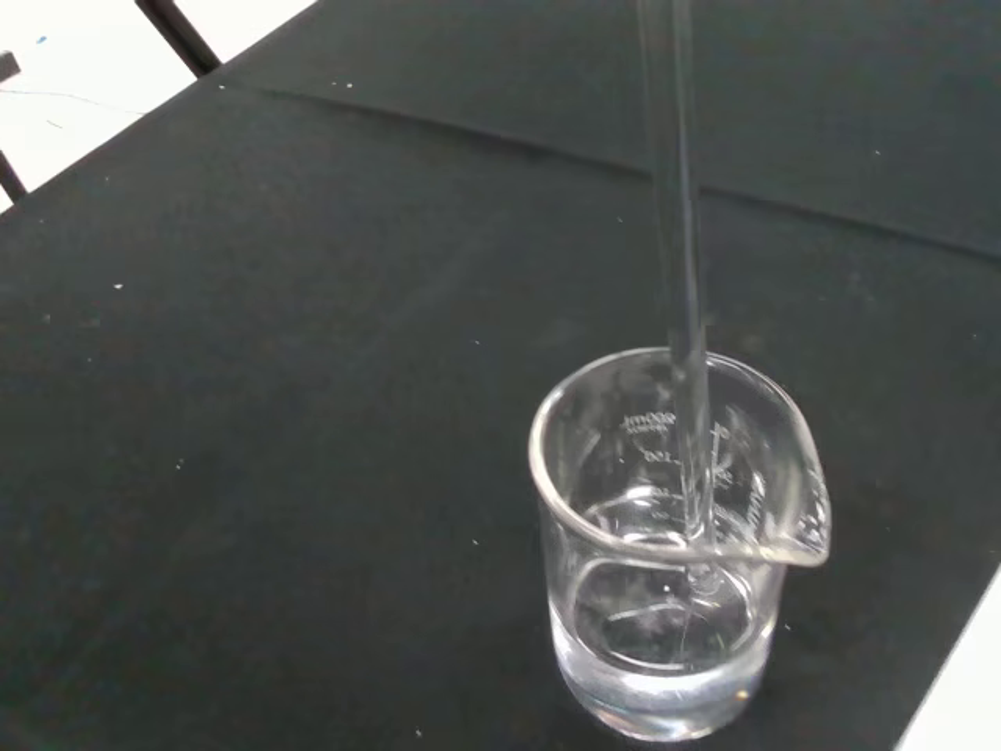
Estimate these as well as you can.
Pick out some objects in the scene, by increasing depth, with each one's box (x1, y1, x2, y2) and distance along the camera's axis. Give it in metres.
- clear glass beaker: [529, 349, 831, 740], 0.262 m
- glass stirring rod: [638, 0, 713, 543], 0.580 m

